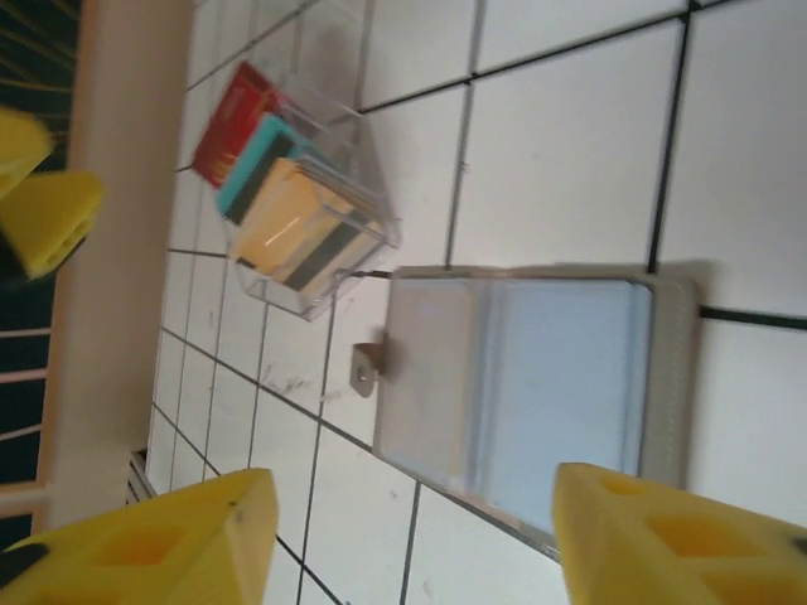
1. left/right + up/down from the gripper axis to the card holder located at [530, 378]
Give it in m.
It's 0.05 m right and 0.04 m down in the gripper's frame.
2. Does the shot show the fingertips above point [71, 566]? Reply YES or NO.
YES.
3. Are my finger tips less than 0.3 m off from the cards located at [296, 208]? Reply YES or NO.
YES.
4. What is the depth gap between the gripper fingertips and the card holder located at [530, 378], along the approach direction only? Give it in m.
0.10 m or so.
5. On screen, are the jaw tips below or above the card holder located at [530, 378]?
The jaw tips appear below the card holder located at [530, 378] in the photo.
